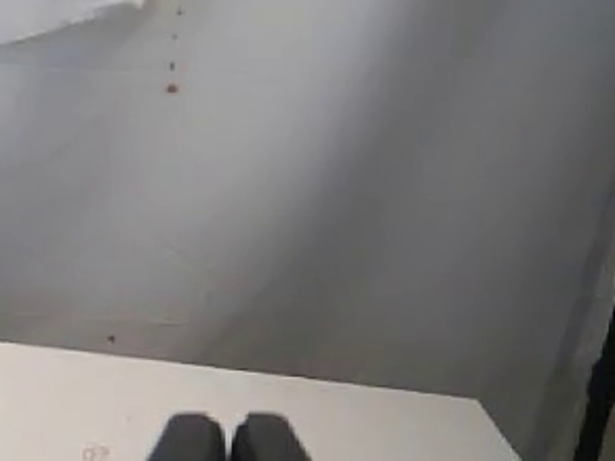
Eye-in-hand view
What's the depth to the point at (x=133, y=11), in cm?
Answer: approximately 93 cm
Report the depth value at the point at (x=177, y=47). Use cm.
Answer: approximately 95 cm
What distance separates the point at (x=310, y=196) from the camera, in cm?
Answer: approximately 101 cm
